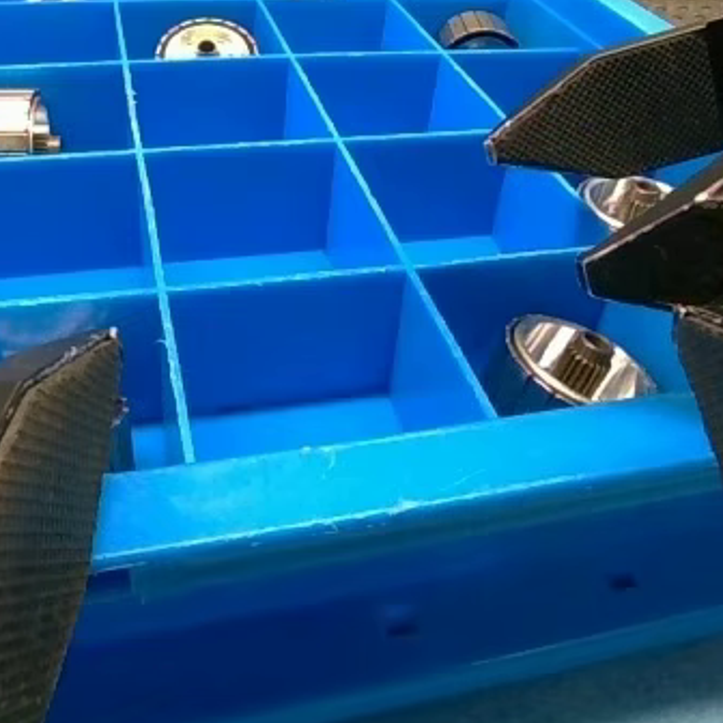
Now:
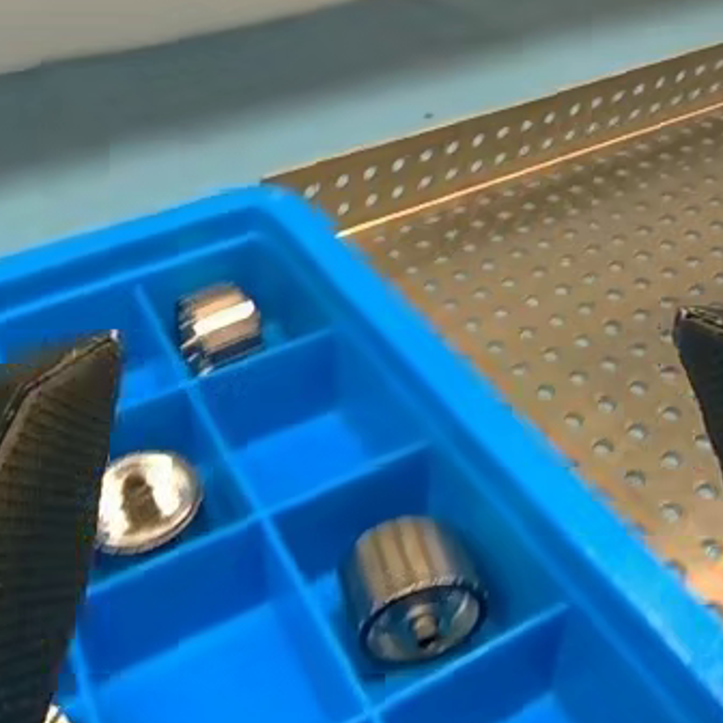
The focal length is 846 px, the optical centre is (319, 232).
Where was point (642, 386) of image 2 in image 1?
hidden
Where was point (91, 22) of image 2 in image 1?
out of view
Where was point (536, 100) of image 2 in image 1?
out of view
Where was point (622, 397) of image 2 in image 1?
hidden
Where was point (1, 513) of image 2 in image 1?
on the gripper
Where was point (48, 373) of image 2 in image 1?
on the gripper
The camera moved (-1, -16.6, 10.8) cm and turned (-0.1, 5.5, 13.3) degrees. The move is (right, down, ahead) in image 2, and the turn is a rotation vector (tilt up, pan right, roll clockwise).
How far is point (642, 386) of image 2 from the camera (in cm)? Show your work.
In image 1: hidden, so can't triangulate
Depth by eye ≈ 30.6 cm
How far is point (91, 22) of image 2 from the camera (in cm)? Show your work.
In image 1: out of view, so can't triangulate
Depth by eye ≈ 56.0 cm
